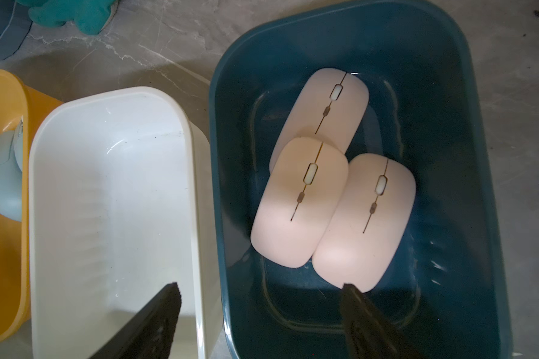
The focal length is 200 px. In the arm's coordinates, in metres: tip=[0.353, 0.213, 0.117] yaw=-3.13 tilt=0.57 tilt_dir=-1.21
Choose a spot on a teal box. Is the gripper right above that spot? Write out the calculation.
Teal box: pixel (461, 185)
Where the gripper would land: (275, 249)
Gap right in the picture ≈ 0.120 m
Gap up in the picture ≈ 0.050 m
Picture right, in the arm's axes = (cos(yaw), sin(yaw)) = (cos(-3.13), sin(-3.13)) = (-1.000, -0.012)
Picture up, in the arm's axes = (-sin(yaw), cos(yaw)) = (0.012, -1.000)
Move = gap right × picture right + gap up × picture up = 0.120 × (-1.000, -0.012) + 0.050 × (0.012, -1.000) = (-0.119, -0.051) m
Goal = tip + move = (0.353, 0.213) + (-0.119, -0.051) = (0.234, 0.162) m
Distance to move = √((-0.119)² + (-0.051)²) = 0.129 m
Lined up (within 0.02 m)? 0.129 ≥ 0.02, so no
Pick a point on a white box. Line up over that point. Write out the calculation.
White box: pixel (109, 201)
Where the gripper would land: (275, 249)
Gap right in the picture ≈ -0.197 m
Gap up in the picture ≈ 0.035 m
Picture right, in the arm's axes = (cos(yaw), sin(yaw)) = (cos(-3.13), sin(-3.13)) = (-1.000, -0.012)
Picture up, in the arm's axes = (-sin(yaw), cos(yaw)) = (0.012, -1.000)
Move = gap right × picture right + gap up × picture up = -0.197 × (-1.000, -0.012) + 0.035 × (0.012, -1.000) = (0.197, -0.033) m
Goal = tip + move = (0.353, 0.213) + (0.197, -0.033) = (0.550, 0.180) m
Distance to move = √(0.197² + (-0.033)²) = 0.200 m
Lined up before the move (within 0.02 m)? 0.200 ≥ 0.02, so no
